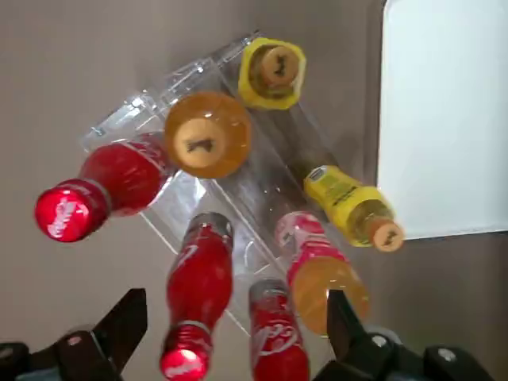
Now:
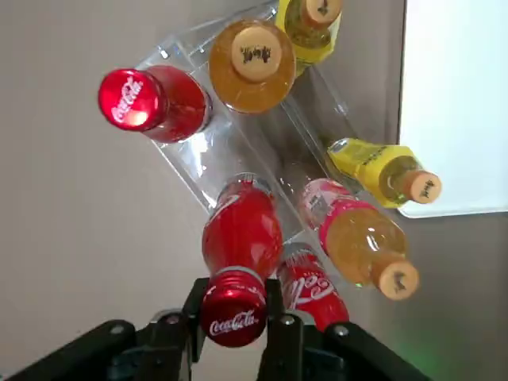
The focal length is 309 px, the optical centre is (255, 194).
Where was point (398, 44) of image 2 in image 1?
[376, 70]
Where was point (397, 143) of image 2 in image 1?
[375, 171]
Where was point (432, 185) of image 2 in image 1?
[395, 234]
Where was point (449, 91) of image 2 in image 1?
[428, 116]
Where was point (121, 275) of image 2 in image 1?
[107, 298]
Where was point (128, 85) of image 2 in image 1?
[61, 205]
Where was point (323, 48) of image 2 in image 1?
[287, 99]
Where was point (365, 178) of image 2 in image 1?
[334, 219]
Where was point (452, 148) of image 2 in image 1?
[432, 171]
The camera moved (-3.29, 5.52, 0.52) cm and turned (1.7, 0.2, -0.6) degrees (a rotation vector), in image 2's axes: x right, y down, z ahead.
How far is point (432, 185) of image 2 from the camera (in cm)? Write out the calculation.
In image 1: (395, 234)
Lens distortion: small
Corrected for the turn = (395, 234) rotated by (-1.7, -0.2, 0.6) degrees = (394, 245)
Disparity in y = 245 - 185 = 60 px
Pixels from centre = 245 - 194 = 51 px
Depth = (focal length * move down - pixels from centre * move ahead) / disparity = (309 * 5.52 - 51 * 0.52) / 60 = (1705.68 - 26.52) / 60 = 1679.16 / 60 = 28.0 cm
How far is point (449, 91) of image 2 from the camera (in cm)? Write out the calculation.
In image 1: (428, 116)
Lens distortion: small
Corrected for the turn = (428, 116) rotated by (-1.7, -0.2, 0.6) degrees = (426, 128)
Disparity in y = 128 - 91 = 37 px
Pixels from centre = 128 - 194 = -66 px
Depth = (focal length * move down - pixels from centre * move ahead) / disparity = (309 * 5.52 - (-66) * 0.52) / 37 = (1705.68 - (-34.32)) / 37 = 1740 / 37 = 47.0 cm
